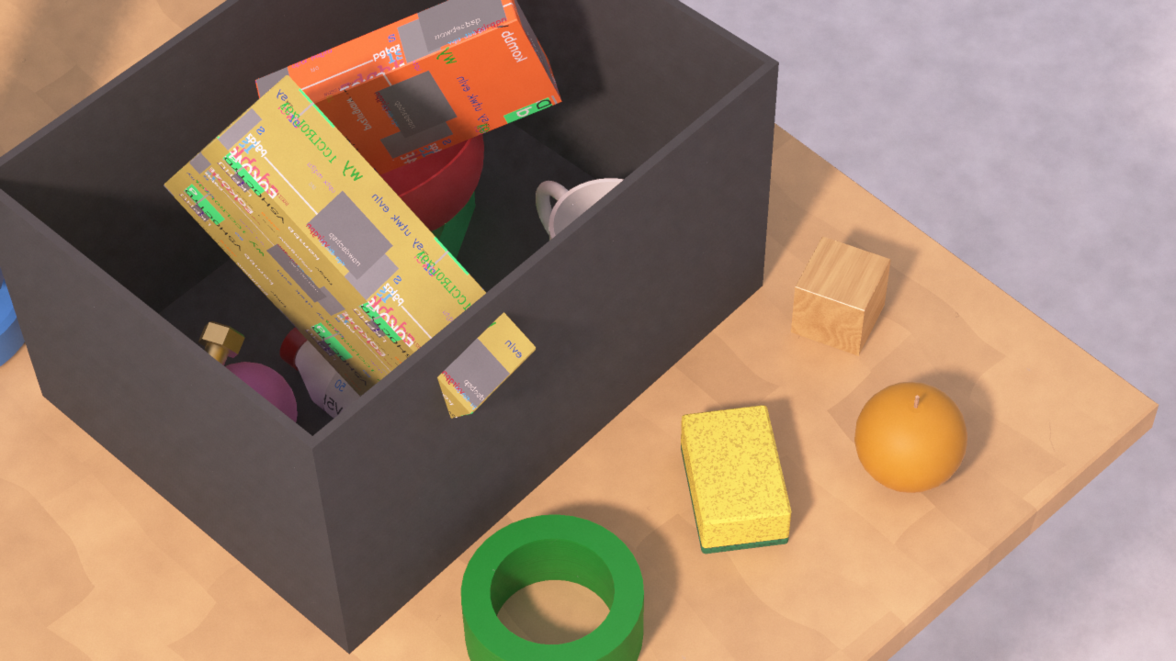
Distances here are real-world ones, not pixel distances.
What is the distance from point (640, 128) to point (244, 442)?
0.404 m

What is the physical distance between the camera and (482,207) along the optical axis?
1.675 metres

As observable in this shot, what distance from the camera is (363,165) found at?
1.340 metres

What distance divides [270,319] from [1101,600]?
3.806ft

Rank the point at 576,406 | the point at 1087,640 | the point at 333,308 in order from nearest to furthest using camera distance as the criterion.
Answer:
the point at 333,308 < the point at 576,406 < the point at 1087,640

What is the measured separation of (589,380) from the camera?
150.0cm

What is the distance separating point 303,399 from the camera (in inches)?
61.82

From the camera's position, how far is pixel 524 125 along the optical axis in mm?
1717

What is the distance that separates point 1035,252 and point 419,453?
1509 mm

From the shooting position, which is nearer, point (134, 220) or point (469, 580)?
point (469, 580)

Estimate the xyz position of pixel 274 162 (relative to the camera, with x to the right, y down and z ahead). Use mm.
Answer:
(-178, -95, 1322)

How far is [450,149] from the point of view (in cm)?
160.1

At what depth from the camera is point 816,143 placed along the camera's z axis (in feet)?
9.361

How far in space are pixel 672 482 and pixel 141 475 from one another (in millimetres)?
349

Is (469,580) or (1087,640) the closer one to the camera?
(469,580)

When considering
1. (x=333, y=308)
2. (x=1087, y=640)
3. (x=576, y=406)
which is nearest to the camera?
(x=333, y=308)

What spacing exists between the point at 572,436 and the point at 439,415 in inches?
6.93

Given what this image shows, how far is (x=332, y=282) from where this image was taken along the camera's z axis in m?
1.354

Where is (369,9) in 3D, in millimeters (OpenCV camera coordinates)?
(-151, -222, 1614)

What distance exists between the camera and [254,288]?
1.631 metres

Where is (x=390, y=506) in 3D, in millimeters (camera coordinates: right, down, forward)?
(-117, 105, 1385)

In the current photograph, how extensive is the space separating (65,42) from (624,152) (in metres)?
0.461
